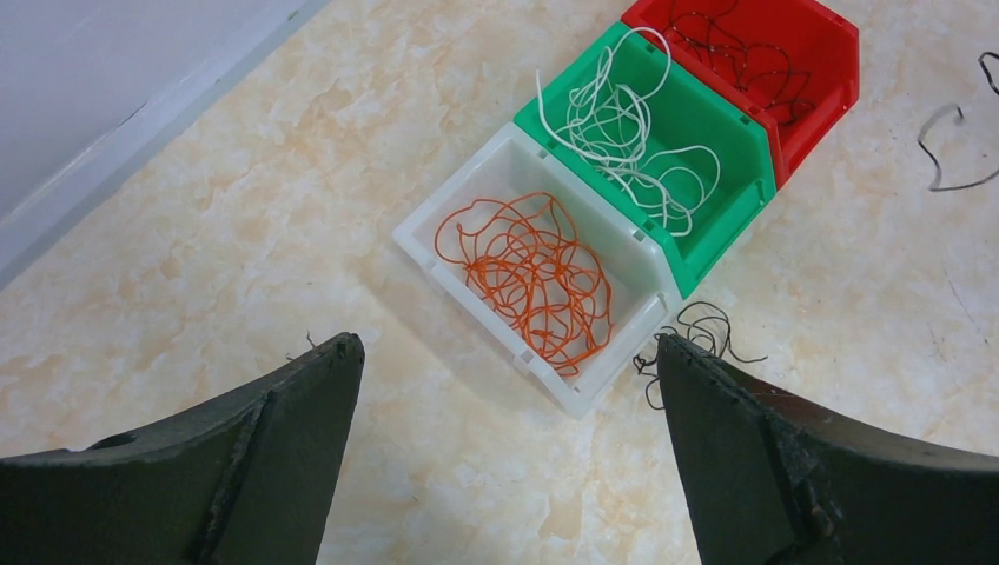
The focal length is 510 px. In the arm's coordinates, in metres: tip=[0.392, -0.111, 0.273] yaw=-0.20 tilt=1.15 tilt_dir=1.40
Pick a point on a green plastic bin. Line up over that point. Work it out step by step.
Green plastic bin: at (695, 120)
Going straight down, the gripper lands at: (529, 399)
Gap right in the image ≈ 0.134 m
Gap up in the image ≈ 0.209 m
Image right, in the arm's axes = (cos(yaw), sin(yaw)) = (cos(-0.20), sin(-0.20)) = (0.980, -0.199)
Image up, in the arm's axes = (-sin(yaw), cos(yaw)) = (0.199, 0.980)
Move = gap right * image right + gap up * image up = 0.134 * (0.980, -0.199) + 0.209 * (0.199, 0.980) = (0.173, 0.178) m
Target = tip + move = (0.392, -0.111) + (0.173, 0.178) = (0.565, 0.067) m
Distance to move = sqrt(0.173^2 + 0.178^2) = 0.248 m
Already lined up (within 0.02 m)? 0.248 >= 0.02, so no
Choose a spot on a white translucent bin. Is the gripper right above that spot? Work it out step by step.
White translucent bin: at (511, 170)
Going straight down, the gripper lands at: (529, 399)
Gap right in the image ≈ -0.010 m
Gap up in the image ≈ 0.169 m
Image right, in the arm's axes = (cos(yaw), sin(yaw)) = (cos(-0.20), sin(-0.20)) = (0.980, -0.199)
Image up, in the arm's axes = (-sin(yaw), cos(yaw)) = (0.199, 0.980)
Move = gap right * image right + gap up * image up = -0.010 * (0.980, -0.199) + 0.169 * (0.199, 0.980) = (0.024, 0.168) m
Target = tip + move = (0.392, -0.111) + (0.024, 0.168) = (0.416, 0.057) m
Distance to move = sqrt(0.024^2 + 0.168^2) = 0.170 m
Lined up (within 0.02 m)? 0.170 >= 0.02, so no
